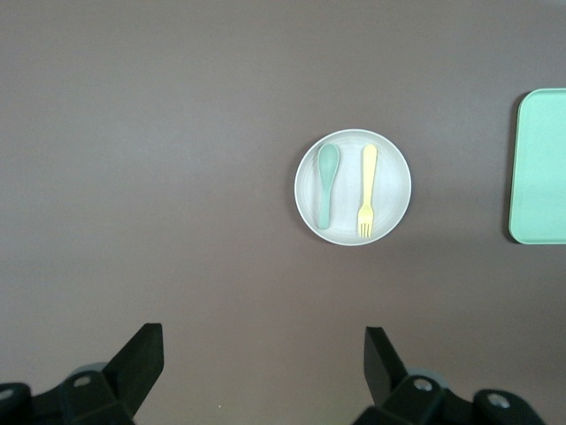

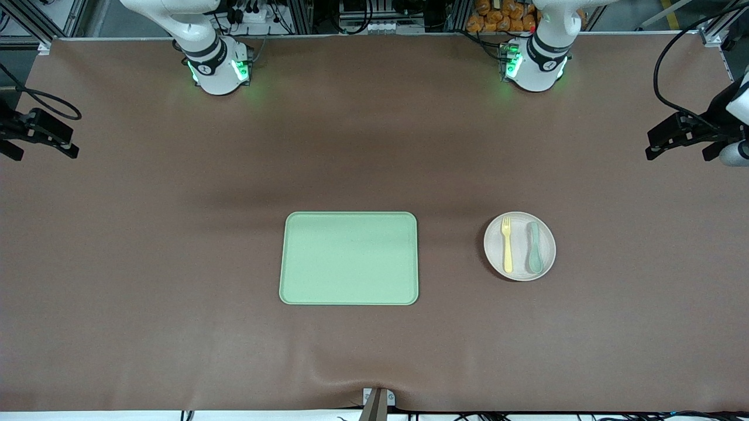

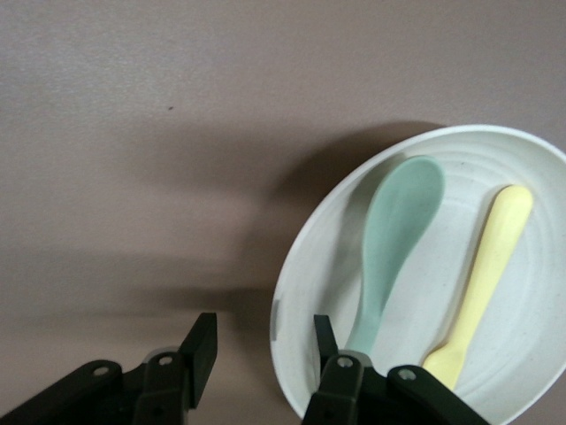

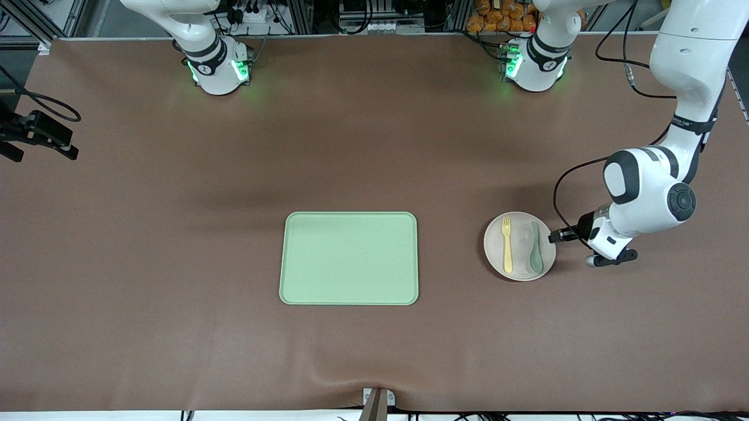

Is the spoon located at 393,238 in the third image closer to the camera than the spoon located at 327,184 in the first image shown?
yes

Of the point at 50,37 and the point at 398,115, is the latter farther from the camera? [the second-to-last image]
yes

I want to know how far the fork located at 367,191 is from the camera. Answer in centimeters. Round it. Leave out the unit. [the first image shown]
60

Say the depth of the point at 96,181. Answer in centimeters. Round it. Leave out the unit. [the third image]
16

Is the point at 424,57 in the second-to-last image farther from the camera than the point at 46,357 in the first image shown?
no

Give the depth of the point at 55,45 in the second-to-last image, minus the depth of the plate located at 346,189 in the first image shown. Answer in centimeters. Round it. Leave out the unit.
-47

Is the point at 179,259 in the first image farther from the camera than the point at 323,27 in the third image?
yes

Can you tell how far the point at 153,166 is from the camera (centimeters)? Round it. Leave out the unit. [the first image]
61

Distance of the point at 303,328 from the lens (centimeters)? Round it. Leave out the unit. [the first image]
65

